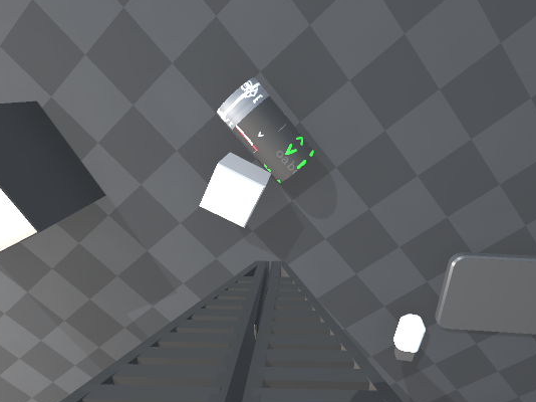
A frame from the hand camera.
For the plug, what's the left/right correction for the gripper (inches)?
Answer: right: 4.1
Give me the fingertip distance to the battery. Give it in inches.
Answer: 4.1
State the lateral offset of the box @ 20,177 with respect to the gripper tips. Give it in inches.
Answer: left: 6.4
